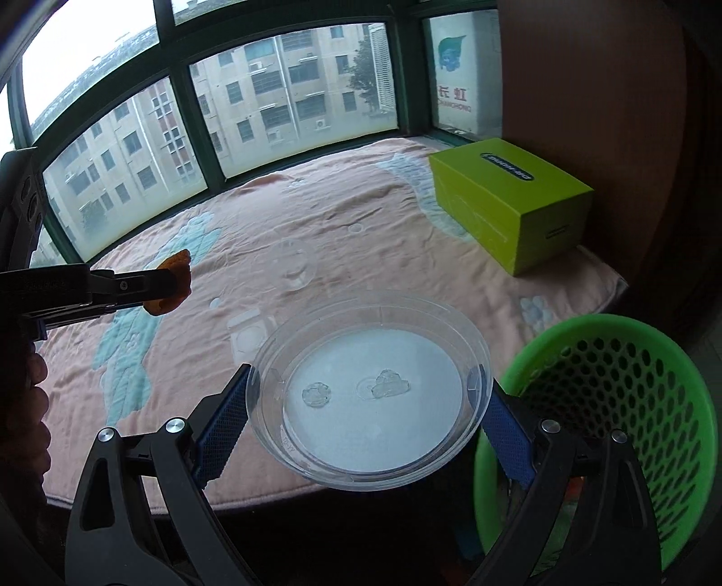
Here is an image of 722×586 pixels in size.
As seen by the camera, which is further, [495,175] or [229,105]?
[229,105]

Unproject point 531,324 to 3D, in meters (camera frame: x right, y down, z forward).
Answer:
(0.170, 0.034, 0.244)

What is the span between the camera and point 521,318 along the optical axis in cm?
24.9

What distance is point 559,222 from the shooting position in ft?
0.832

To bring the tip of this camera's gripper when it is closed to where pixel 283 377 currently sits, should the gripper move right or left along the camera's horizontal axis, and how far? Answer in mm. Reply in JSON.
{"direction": "left", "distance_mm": 37}

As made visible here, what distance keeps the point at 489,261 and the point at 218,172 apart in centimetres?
70.8

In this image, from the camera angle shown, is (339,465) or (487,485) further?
(487,485)

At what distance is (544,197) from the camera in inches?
9.51

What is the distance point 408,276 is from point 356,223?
14.6 cm

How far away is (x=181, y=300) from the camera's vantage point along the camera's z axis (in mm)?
155

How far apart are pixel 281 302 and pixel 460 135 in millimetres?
676

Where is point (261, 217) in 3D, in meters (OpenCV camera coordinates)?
(-0.196, -0.141, 0.495)

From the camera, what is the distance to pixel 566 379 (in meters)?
0.232

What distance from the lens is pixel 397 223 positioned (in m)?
0.402

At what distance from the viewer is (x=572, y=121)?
0.234 metres

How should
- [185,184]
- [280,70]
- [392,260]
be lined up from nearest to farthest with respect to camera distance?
[392,260]
[280,70]
[185,184]

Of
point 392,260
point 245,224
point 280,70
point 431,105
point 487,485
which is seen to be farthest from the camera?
point 431,105

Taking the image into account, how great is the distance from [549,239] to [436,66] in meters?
0.720

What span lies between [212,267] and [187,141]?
459mm

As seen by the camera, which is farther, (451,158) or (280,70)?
(280,70)

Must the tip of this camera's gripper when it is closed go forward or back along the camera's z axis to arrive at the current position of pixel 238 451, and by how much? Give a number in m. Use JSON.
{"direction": "forward", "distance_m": 0.069}

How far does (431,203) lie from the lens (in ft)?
1.425

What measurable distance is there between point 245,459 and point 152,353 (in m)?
0.223

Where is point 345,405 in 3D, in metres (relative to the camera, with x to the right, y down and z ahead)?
(-0.007, 0.047, 0.107)

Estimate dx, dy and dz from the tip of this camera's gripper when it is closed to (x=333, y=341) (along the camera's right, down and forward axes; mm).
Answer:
(-15, -13, 2)

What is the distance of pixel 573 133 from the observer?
0.795 ft

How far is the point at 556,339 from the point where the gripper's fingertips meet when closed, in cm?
17.9
